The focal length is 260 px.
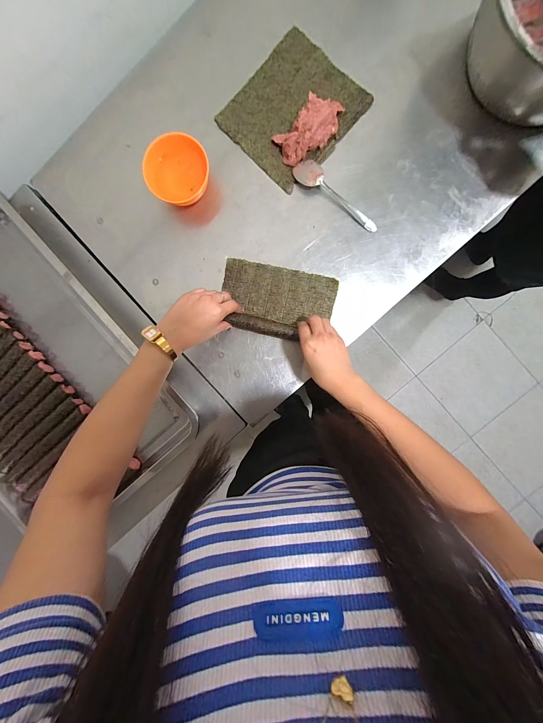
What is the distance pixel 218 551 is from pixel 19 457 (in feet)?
1.770

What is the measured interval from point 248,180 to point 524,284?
834 mm

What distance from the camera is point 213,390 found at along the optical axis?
0.488 meters

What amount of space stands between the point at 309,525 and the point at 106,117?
673mm

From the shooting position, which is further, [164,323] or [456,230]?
[456,230]

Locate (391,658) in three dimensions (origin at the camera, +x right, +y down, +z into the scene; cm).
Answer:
(5.9, 14.5, 12.8)

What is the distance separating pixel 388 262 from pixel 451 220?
122 mm

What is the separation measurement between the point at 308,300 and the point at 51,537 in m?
0.438

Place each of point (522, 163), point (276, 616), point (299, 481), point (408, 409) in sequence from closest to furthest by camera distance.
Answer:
point (276, 616) → point (299, 481) → point (522, 163) → point (408, 409)

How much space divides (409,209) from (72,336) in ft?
2.141

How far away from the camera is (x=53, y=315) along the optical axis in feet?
1.656

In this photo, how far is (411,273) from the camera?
454 millimetres

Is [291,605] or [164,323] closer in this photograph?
[291,605]

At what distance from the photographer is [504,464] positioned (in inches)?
49.92

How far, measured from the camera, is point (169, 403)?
0.493 metres

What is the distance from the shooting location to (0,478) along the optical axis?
0.508 m

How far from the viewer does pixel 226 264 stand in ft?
1.531

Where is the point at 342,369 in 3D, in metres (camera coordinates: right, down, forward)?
(0.104, 0.012, 0.384)

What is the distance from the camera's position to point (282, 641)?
0.139 meters

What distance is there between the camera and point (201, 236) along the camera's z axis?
47.2cm

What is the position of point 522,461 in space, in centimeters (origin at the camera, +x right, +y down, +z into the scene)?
(120.7, 47.9, 126.1)

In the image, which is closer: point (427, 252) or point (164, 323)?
point (164, 323)

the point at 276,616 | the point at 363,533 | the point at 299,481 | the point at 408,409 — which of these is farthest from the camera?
the point at 408,409
